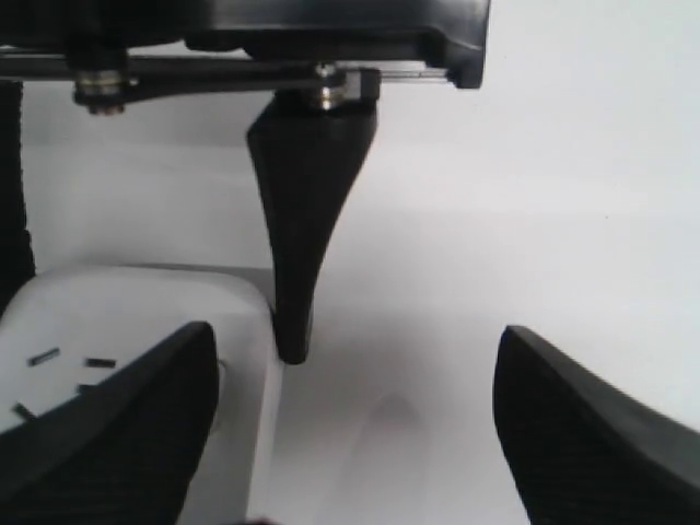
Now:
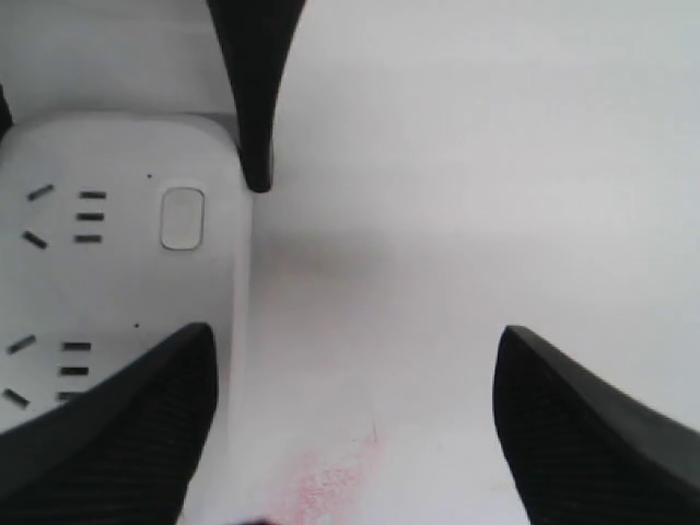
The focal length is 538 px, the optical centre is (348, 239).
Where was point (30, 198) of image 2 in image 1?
[30, 363]
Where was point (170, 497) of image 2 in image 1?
on the gripper
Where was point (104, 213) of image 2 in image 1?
hidden
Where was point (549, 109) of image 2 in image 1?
[623, 278]
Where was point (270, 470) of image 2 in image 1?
out of view
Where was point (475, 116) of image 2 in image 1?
[538, 282]
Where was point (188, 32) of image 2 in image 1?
[232, 186]
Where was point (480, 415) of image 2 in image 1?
out of view
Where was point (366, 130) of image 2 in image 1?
[415, 293]
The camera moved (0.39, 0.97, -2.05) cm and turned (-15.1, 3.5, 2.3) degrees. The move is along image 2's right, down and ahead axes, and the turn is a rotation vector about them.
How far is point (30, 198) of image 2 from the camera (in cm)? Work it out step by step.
In image 1: (30, 363)
Lens distortion: small
Without the rotation = (30, 363) rotated by (15.1, -3.5, -2.3) degrees = (-4, 234)
Shift in y = 234 - 198 = 36 px
Pixels from centre = 234 - 239 = -5 px
Depth = (focal length × move down - pixels from centre × move ahead) / shift = (538 × 0.97 - (-5) × (-2.05)) / 36 = (521.86 - 10.25) / 36 = 511.61 / 36 = 14.2 cm
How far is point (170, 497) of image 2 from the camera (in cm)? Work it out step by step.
In image 1: it moves with the camera, so can't triangulate
Depth by eye ≈ 9.7 cm
